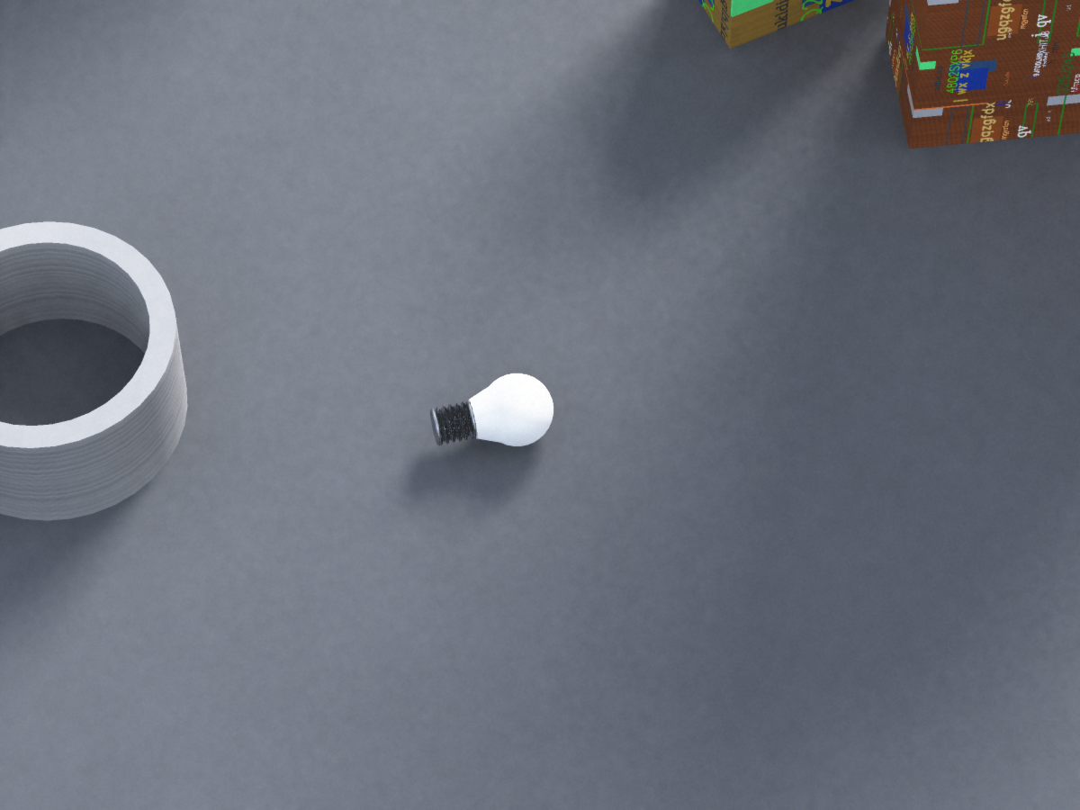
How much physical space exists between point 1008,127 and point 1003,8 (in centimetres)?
7.2

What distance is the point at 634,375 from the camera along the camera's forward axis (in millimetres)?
1322

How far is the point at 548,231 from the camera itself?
4.450 ft

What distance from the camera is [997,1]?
1.306m

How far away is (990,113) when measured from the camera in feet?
4.469

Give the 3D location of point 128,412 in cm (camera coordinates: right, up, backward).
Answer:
(-14.0, -0.3, -125.8)

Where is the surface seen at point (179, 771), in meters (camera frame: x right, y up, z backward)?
(-0.121, -0.123, -1.238)

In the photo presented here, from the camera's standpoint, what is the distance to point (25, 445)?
125.1 centimetres

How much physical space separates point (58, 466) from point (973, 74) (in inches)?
14.15

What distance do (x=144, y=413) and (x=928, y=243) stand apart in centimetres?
29.7

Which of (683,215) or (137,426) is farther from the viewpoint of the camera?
(683,215)

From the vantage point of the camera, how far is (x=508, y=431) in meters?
1.290

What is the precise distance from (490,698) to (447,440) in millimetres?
97

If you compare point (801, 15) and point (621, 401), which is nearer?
point (621, 401)

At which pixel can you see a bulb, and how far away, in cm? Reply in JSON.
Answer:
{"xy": [498, 413], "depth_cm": 128.9}

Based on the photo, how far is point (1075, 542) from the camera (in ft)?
4.215

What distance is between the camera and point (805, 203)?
136.3 centimetres
